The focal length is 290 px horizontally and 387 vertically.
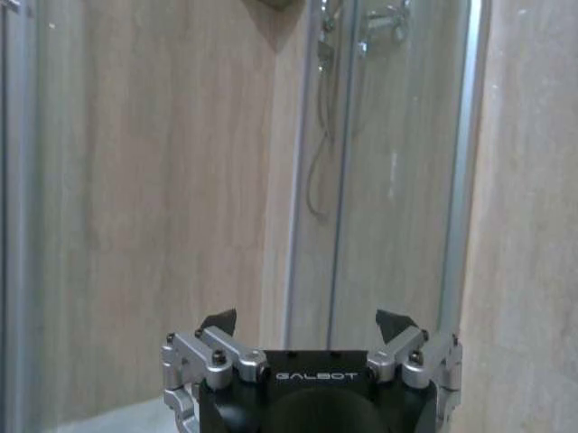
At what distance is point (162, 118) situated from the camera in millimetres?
1102

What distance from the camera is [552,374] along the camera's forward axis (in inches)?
21.79

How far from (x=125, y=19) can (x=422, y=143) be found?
1.018 metres

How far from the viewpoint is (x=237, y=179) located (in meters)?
1.295

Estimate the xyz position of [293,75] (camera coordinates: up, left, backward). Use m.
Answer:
(0.463, -0.010, -1.253)

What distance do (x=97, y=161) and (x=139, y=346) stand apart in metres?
0.534

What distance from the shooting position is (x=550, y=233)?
563 millimetres

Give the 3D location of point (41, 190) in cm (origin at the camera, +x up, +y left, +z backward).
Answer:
(6.4, 75.6, -88.7)

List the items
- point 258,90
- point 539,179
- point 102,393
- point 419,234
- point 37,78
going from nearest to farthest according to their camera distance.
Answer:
point 539,179 < point 419,234 < point 37,78 < point 102,393 < point 258,90

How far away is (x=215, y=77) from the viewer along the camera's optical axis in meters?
1.207

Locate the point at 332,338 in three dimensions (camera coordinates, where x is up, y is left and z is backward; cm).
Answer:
(-31.0, -14.6, -101.2)

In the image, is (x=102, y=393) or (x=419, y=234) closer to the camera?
(x=419, y=234)

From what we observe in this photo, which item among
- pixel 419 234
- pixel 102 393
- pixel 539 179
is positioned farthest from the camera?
pixel 102 393

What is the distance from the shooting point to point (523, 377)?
0.588m

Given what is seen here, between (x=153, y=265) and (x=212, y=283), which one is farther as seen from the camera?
(x=212, y=283)

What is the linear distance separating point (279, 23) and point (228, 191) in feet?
2.042

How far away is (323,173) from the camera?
1077 millimetres

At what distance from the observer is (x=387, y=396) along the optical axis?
11.9 cm

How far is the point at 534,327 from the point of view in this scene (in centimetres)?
57.7

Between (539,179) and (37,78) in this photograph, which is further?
(37,78)

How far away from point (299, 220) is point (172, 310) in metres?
0.579

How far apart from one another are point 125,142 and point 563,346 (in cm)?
126.1

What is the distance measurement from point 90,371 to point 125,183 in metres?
0.507
